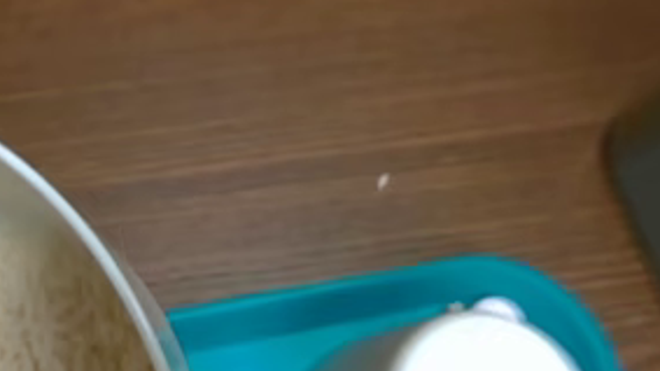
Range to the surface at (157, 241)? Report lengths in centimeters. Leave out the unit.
29
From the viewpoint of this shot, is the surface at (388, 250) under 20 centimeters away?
no
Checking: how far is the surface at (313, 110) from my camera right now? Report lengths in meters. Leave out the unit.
0.33
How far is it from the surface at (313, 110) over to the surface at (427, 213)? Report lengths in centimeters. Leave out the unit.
6
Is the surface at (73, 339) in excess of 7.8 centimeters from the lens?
yes
